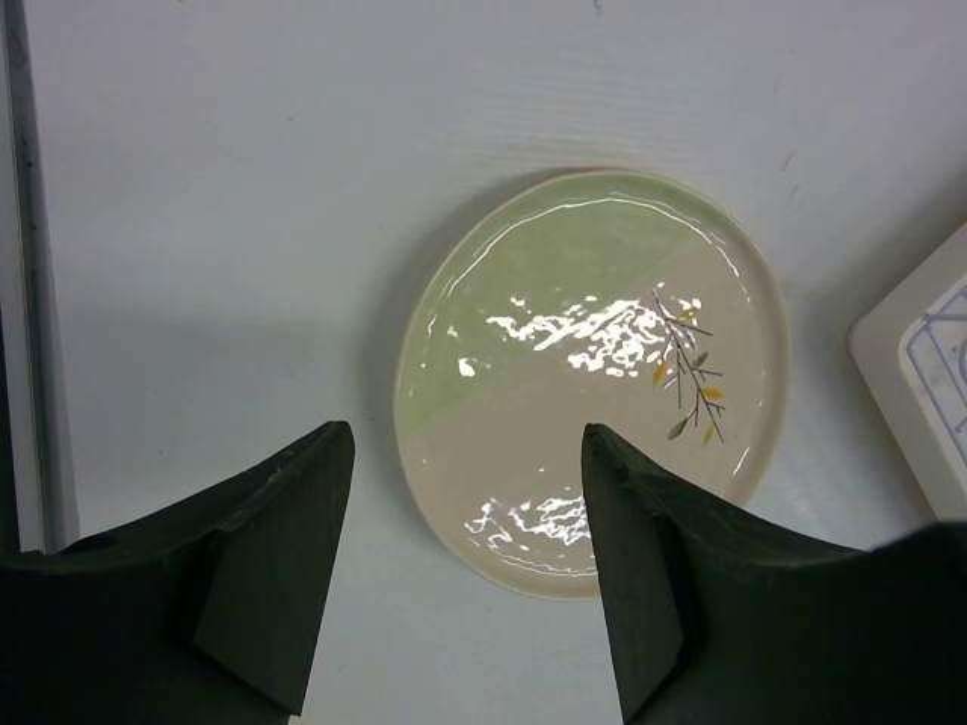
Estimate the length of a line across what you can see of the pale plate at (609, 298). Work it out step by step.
Actual size ≈ 20.6 cm
Edge pixels: (411, 488), (763, 264)
Size in the image = √((763 - 411)² + (488 - 264)²) = 417 px
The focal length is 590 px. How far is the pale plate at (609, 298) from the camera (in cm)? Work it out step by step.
Distance from the camera = focal length · actual size / size in the image = 590 · 20.6 / 417 = 29.1 cm
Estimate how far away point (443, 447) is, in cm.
27.0
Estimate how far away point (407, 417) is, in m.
0.262
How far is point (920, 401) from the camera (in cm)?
30.5
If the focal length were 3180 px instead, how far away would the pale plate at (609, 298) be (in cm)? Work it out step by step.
Distance from the camera = focal length · actual size / size in the image = 3180 · 20.6 / 417 = 157.1 cm
